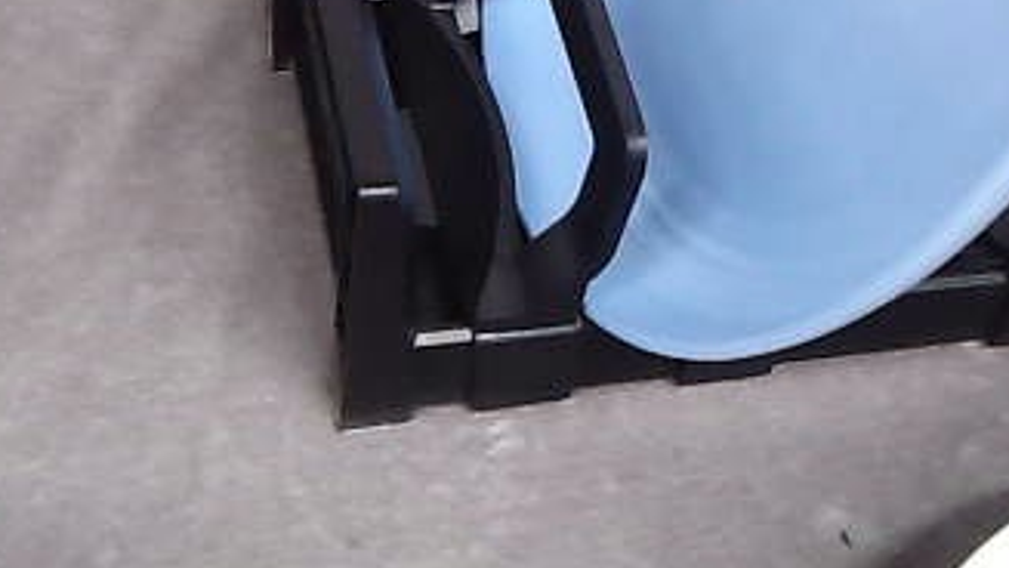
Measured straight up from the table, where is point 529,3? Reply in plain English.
Its height is 30 mm.
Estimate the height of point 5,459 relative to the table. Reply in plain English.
It's 0 mm up.
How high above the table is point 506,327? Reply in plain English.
It's 23 mm up.
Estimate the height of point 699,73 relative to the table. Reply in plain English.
It's 48 mm up.
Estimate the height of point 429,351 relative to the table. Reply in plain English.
Its height is 19 mm.
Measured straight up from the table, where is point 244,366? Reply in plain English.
Its height is 0 mm.
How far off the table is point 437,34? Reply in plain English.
Its height is 29 mm.
